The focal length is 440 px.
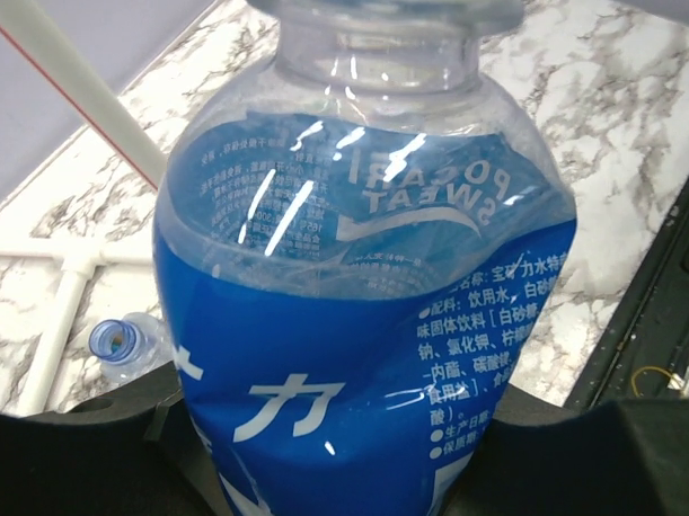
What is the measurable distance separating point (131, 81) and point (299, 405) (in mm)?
752

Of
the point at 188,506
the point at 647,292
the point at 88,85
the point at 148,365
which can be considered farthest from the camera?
the point at 647,292

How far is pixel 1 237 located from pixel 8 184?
93 mm

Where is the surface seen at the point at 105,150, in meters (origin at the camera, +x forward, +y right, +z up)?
(0.621, -0.334, 0.150)

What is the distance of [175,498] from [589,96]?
0.66 metres

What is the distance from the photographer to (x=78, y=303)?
51.9 centimetres

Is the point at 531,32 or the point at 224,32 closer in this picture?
the point at 531,32

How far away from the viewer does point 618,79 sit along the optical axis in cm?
57.7

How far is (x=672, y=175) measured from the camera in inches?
20.26

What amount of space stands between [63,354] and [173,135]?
0.31m

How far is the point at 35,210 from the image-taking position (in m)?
0.59

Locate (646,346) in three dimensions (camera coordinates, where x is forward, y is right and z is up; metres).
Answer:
(0.442, 0.310, -0.091)

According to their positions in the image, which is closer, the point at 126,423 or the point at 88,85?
the point at 126,423

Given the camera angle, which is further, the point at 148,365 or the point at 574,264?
the point at 574,264

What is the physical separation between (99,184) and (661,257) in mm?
697

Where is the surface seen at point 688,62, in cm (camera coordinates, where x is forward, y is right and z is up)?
(57.6, 45.4, 25.8)

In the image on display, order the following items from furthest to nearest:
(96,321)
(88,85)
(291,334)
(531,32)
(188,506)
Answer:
(531,32), (96,321), (88,85), (188,506), (291,334)

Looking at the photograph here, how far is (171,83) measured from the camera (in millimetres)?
657

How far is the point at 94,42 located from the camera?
60.7 cm

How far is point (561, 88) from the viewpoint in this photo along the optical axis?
1.903 feet

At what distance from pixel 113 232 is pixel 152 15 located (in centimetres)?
33.9

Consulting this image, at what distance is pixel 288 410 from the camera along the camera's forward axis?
0.05 m

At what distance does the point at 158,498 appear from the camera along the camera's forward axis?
0.222 ft
